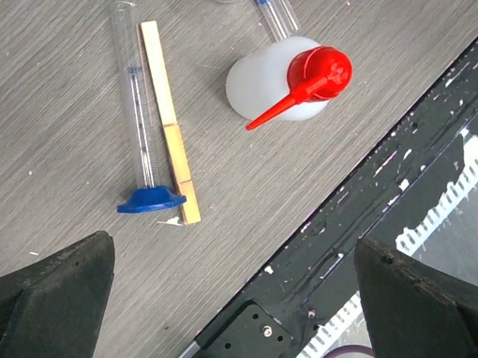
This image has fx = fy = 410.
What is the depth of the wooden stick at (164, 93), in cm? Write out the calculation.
True size ~ 17.4 cm
Endpoints: (148, 22), (193, 223)
Size in pixels = sqrt((193 - 148)**2 + (223 - 22)**2) = 206 px
Distance = focal length * true size / size in pixels = 410 * 17.4 / 206 = 34.6 cm
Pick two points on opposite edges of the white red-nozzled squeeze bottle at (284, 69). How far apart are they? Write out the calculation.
True size ~ 5.8 cm
Endpoints: (274, 43), (304, 119)
Size in pixels = sqrt((304 - 274)**2 + (119 - 43)**2) = 82 px
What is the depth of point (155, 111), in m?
0.35
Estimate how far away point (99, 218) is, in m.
0.36
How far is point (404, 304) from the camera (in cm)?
10.3
